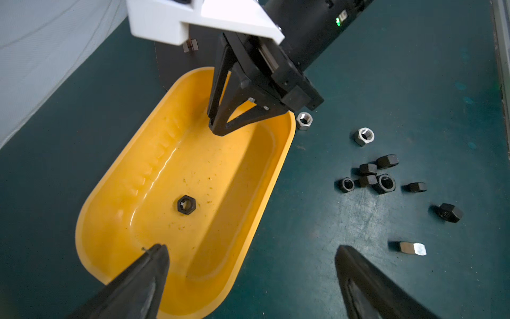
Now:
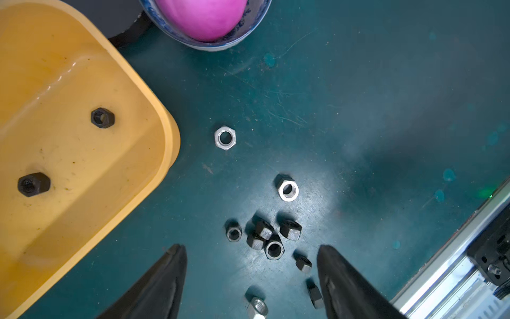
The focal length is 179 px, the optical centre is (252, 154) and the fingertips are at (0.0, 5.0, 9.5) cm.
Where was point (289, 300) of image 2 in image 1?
[430, 233]
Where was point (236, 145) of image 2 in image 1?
[311, 124]
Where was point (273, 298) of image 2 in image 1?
[415, 237]
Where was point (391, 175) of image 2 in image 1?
[424, 102]
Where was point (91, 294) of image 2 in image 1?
[253, 304]
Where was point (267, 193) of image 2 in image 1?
[351, 147]
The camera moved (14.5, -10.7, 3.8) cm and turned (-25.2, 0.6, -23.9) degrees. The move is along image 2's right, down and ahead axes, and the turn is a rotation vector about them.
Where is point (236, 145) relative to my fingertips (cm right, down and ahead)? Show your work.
Match in image 1: (311, 124)
Lens distortion: small
Without the rotation = (311, 124) rotated by (25.2, -0.6, 23.9) degrees = (344, 67)
Disparity in x = 344 - 236 = 108 px
Pixels from centre = 344 - 252 = 92 px
Depth = (focal length * move right - pixels from centre * move ahead) / disparity = (179 * 14.5 - 92 * 3.8) / 108 = (2595.5 - 349.6) / 108 = 2245.9 / 108 = 20.8 cm
Right of the camera = (x - centre x) * depth / focal length = (236 - 252) * 20.8 / 179 = -1.9 cm
Down from the camera = (y - centre y) * depth / focal length = (145 - 154) * 20.8 / 179 = -1.0 cm
From the fingertips = (right, down, depth) - fingertips = (-1.9, -1.0, 20.8) - (0.0, 5.0, 9.5) = (-1.9, -6.0, 11.3) cm
If I closed now, would that point be between the fingertips? no
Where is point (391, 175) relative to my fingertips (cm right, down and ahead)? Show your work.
Match in image 1: (424, 102)
Lens distortion: small
Without the rotation = (424, 102) rotated by (25.2, -0.6, 23.9) degrees = (470, 97)
Disparity in x = 470 - 391 = 79 px
Pixels from centre = 470 - 252 = 218 px
Depth = (focal length * move right - pixels from centre * move ahead) / disparity = (179 * 14.5 - 218 * 3.8) / 79 = (2595.5 - 828.4) / 79 = 1767.1 / 79 = 22.4 cm
Right of the camera ≈ 17.5 cm
Down from the camera ≈ 2.5 cm
From the fingertips = (right, down, depth) - fingertips = (17.5, 2.5, 22.4) - (0.0, 5.0, 9.5) = (17.5, -2.5, 12.9) cm
If I closed now, would that point be between the fingertips? no
